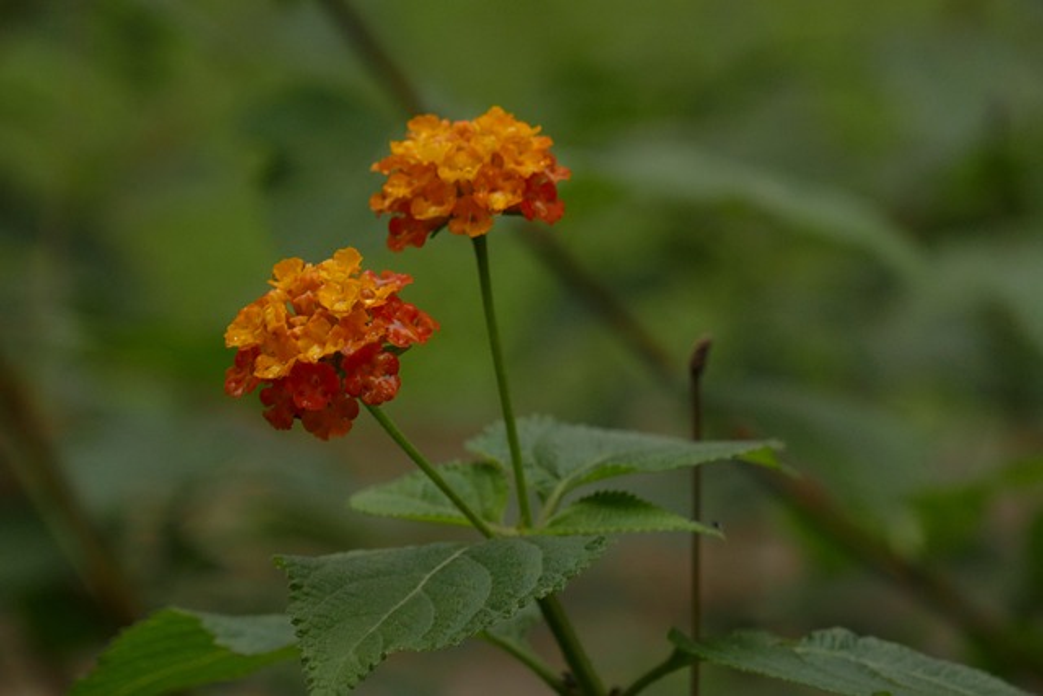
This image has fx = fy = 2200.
Question: Find the real distance, not the image one, between the green stem at (501, 378) and pixel (655, 519). (Unit: mm) Answer in JSON.
Answer: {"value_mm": 29}

Question: How much distance separates the camera from the green stem at (501, 378)? (Unit: mm) Answer in JSON.
Answer: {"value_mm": 304}

Question: Can you tell how far pixel (655, 519) is from the camera? (Unit: mm) Answer in JSON.
Answer: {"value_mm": 305}

Question: What distance is the serrated leaf at (602, 453) from the camera at? (Unit: mm) Answer in JSON.
Answer: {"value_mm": 333}

Question: Pixel (403, 167) is how far from the camera? (Unit: mm) Answer in JSON.
Answer: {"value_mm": 314}

Question: Camera distance of pixel (326, 315)? (Unit: mm) Answer in JSON.
Answer: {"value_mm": 293}

Question: Estimate depth: pixel (369, 326). (Unit: mm) Answer in JSON.
Answer: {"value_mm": 293}

Question: I'm wondering how far the serrated leaf at (602, 453) is from pixel (369, 326). (Unit: mm) Answer in JSON.
Answer: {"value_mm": 55}

